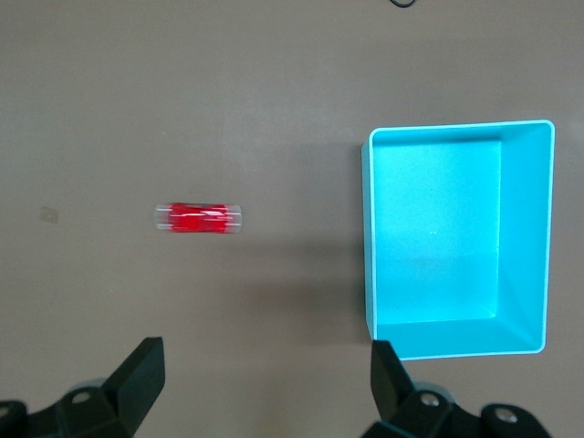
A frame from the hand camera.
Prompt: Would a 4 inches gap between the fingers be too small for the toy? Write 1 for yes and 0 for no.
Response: 0

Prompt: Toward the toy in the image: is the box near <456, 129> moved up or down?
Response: Down

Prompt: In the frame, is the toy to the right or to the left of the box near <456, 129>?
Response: Left

